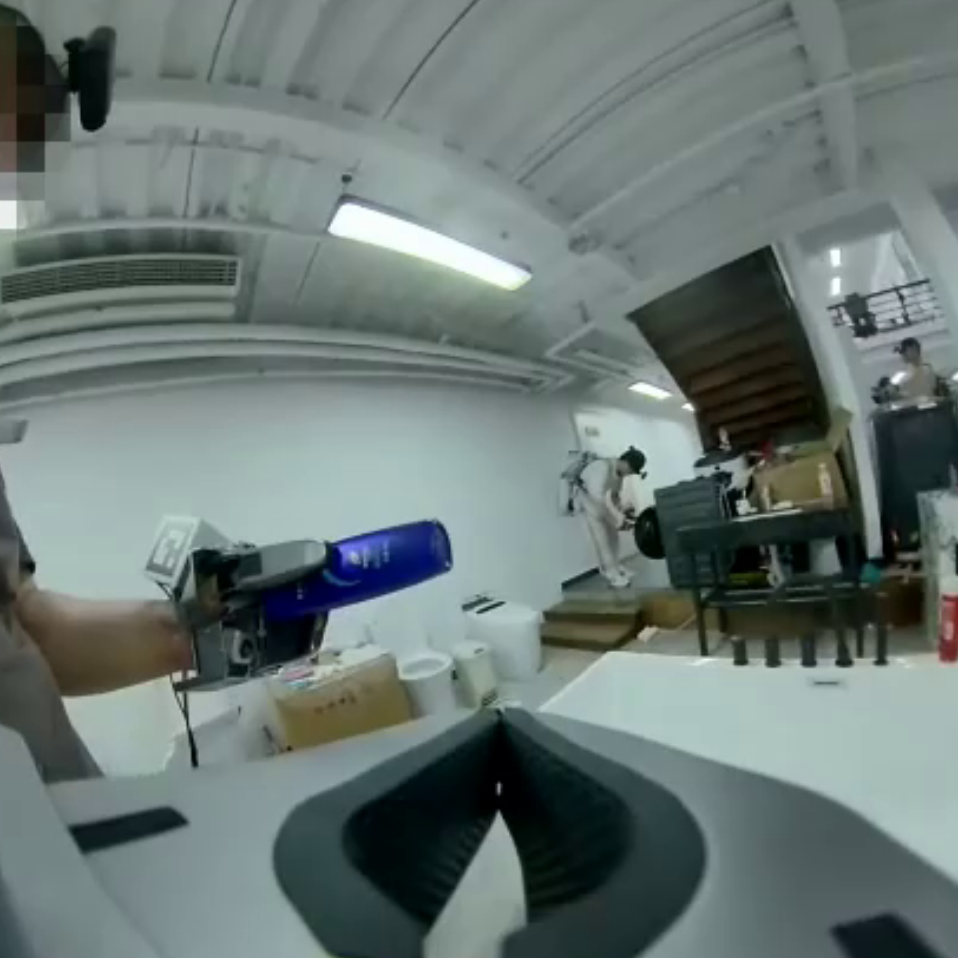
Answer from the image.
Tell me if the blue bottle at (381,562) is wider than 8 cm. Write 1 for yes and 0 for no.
0
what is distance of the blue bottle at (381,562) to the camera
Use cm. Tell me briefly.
In this image, the depth of the blue bottle at (381,562) is roughly 27.2 cm.
